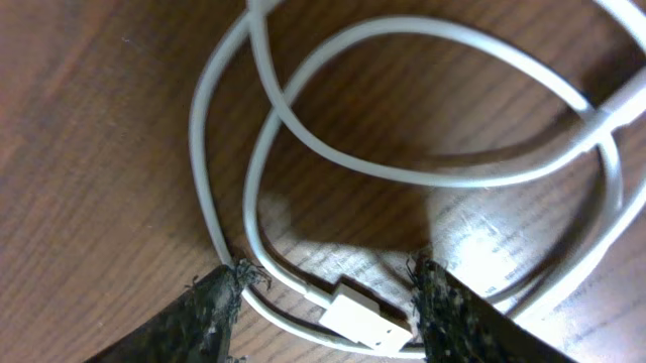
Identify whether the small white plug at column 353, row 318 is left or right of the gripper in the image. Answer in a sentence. Pretty sure it's right.
